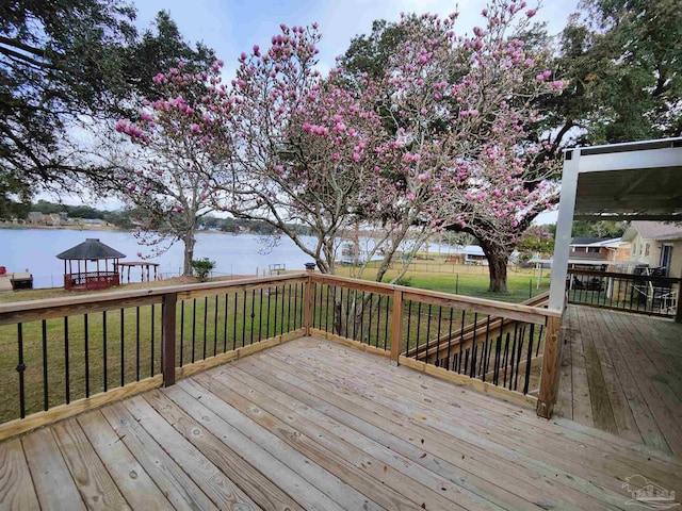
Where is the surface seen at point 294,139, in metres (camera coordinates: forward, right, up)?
(4.36, -0.67, 1.67)

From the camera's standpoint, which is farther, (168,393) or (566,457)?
(168,393)

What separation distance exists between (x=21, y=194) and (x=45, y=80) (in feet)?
6.07

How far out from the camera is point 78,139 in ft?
17.4

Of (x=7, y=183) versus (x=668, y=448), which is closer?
(x=668, y=448)

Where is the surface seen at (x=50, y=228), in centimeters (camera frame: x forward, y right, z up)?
(599, -576, 54)

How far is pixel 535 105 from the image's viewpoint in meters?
6.30

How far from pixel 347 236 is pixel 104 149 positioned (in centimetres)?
494

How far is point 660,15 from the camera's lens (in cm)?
557

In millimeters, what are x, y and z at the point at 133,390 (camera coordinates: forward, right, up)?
(2395, -1644, -1069)

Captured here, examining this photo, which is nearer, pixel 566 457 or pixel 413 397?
pixel 566 457

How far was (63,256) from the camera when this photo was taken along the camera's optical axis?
461 inches

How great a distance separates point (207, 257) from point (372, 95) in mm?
11668

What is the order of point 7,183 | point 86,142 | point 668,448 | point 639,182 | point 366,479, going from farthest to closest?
point 86,142, point 7,183, point 639,182, point 668,448, point 366,479

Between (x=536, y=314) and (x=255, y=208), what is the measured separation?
421 cm

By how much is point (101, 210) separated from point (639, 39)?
36.5 ft

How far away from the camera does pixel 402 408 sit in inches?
93.5

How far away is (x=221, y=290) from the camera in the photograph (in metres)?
2.95

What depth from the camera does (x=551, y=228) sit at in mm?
26766

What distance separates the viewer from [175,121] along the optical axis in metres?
4.05

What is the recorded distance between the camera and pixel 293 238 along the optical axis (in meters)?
5.44

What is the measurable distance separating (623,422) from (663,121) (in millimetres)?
7759

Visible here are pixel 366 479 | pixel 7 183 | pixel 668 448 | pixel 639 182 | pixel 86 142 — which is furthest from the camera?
pixel 86 142
